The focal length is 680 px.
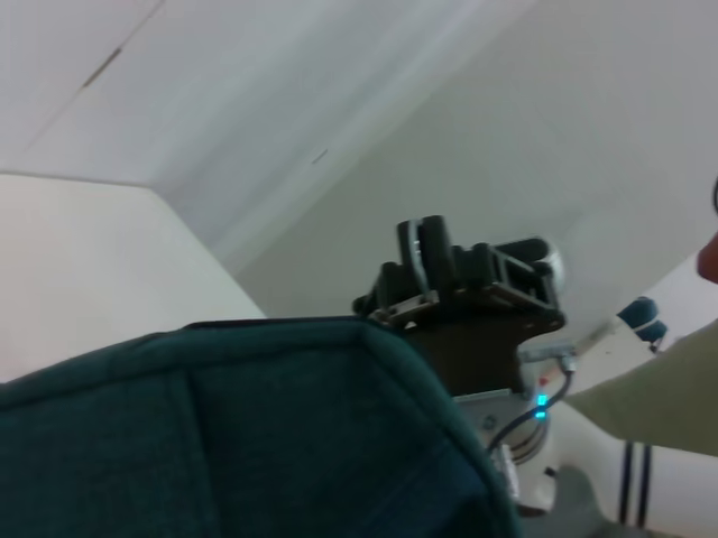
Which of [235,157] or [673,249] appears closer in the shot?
[235,157]

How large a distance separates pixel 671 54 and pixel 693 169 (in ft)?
0.804

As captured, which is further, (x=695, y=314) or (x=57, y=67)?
(x=695, y=314)

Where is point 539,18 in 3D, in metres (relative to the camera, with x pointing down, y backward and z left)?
(-0.515, -1.399, -0.380)

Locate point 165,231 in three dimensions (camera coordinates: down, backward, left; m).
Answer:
(-0.046, -0.776, 0.211)

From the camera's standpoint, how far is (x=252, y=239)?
1398mm

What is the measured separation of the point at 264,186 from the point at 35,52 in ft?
2.182

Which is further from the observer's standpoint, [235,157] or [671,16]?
[671,16]

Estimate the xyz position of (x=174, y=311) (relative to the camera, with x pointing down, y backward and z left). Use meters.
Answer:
(0.038, -0.660, 0.171)

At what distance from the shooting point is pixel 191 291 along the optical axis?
724 millimetres

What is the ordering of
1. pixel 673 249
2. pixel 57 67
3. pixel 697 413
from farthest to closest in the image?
pixel 673 249 > pixel 697 413 > pixel 57 67

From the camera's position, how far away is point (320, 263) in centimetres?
157.8

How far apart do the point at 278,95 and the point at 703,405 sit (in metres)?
0.643

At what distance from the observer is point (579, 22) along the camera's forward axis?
4.580ft

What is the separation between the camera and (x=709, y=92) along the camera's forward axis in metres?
1.411

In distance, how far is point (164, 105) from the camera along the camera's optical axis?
0.649 metres

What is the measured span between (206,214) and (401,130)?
594mm

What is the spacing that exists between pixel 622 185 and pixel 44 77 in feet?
4.181

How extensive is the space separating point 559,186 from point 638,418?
698 millimetres

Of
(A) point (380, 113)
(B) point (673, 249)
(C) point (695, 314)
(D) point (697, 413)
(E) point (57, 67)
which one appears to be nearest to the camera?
(E) point (57, 67)

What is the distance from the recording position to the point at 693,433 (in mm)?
855

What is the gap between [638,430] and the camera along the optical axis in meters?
0.909

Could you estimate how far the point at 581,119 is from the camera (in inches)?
57.11
